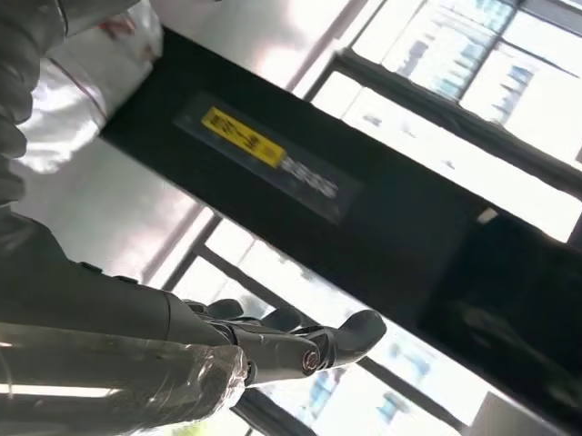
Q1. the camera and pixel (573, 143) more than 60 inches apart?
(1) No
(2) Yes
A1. (2)

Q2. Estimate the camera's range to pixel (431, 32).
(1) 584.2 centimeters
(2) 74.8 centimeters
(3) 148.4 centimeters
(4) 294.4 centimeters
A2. (4)

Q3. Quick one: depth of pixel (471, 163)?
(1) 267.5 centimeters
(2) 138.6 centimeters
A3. (1)

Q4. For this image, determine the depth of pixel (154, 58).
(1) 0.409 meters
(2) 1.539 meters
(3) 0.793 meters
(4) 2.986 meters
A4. (1)

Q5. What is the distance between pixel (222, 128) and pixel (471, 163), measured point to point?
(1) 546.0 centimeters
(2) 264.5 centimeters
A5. (2)

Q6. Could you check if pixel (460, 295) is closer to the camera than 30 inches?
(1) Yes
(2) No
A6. (1)

